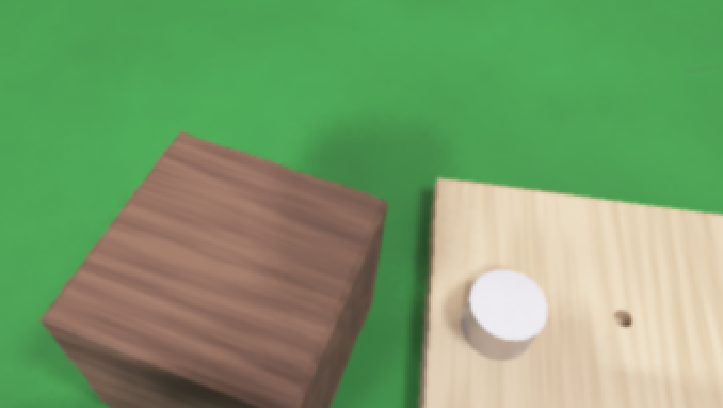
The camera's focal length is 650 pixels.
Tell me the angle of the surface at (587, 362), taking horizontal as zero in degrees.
0
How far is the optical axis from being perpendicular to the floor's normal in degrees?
54
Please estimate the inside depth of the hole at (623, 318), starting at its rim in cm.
0.4
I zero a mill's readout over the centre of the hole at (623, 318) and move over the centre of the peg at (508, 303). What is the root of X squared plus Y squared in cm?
3.4
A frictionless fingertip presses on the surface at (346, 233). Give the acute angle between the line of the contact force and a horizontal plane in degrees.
90
